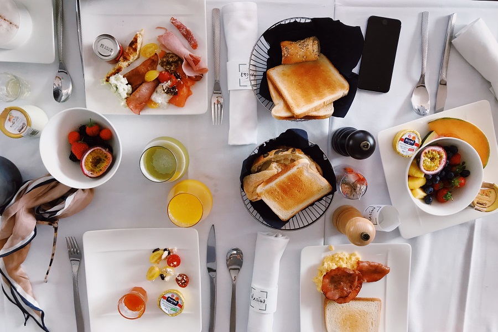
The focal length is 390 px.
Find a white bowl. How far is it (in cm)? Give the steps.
Location: (63, 148)
Edge pixels: (58, 113), (92, 187)
Span in pixels = sqrt((92 - 58)^2 + (187 - 113)^2) = 81 px
True span ≈ 12.9 cm
Depth = focal length * true span / span in pixels = 390 * 12.9 / 81 = 62.1 cm
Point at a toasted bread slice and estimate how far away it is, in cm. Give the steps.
Location: (293, 189)
Edge pixels: (264, 201), (323, 177)
Span in pixels = sqrt((323 - 264)^2 + (201 - 177)^2) = 64 px
True span ≈ 11.0 cm
Depth = focal length * true span / span in pixels = 390 * 11.0 / 64 = 67.0 cm
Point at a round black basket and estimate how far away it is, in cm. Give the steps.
Location: (301, 215)
Edge pixels: (258, 221), (333, 172)
Span in pixels = sqrt((333 - 258)^2 + (221 - 172)^2) = 90 px
True span ≈ 16.6 cm
Depth = focal length * true span / span in pixels = 390 * 16.6 / 90 = 71.9 cm
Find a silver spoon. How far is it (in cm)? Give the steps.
Location: (420, 86)
Edge pixels: (420, 114), (426, 11)
Span in pixels = sqrt((426 - 420)^2 + (114 - 11)^2) = 103 px
True span ≈ 19.3 cm
Depth = focal length * true span / span in pixels = 390 * 19.3 / 103 = 73.1 cm
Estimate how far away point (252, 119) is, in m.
0.693
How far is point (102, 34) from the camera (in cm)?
66.4
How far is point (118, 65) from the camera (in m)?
0.659
